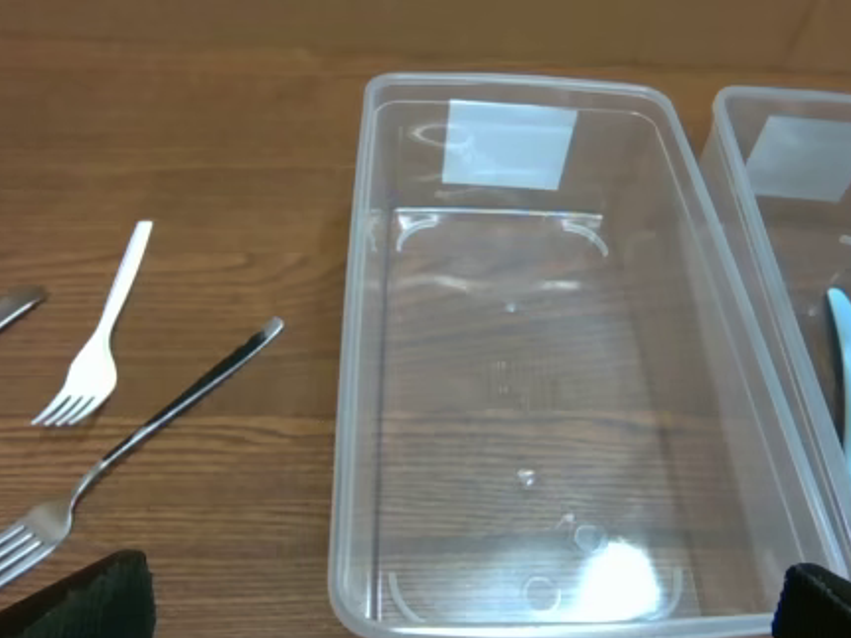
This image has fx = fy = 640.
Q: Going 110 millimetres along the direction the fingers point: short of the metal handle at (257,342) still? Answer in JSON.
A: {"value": true}
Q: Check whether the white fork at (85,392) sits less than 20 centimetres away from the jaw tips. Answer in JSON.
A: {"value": false}
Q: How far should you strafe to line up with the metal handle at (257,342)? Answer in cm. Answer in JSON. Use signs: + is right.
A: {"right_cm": -12.4}
